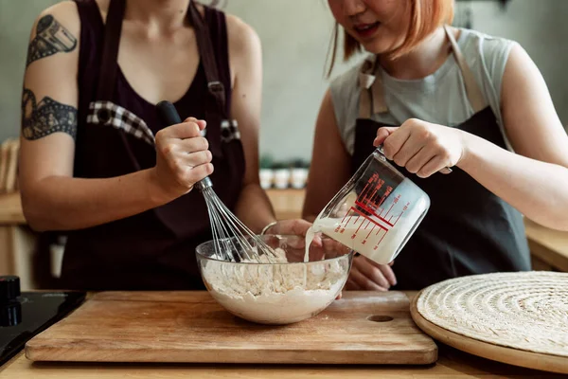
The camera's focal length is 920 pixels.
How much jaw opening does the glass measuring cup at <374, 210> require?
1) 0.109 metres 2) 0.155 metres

1) 0.109 metres

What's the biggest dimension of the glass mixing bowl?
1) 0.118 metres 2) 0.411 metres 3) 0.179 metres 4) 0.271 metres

3) 0.179 metres

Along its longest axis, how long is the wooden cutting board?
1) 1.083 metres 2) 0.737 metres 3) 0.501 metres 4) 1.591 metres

3) 0.501 metres

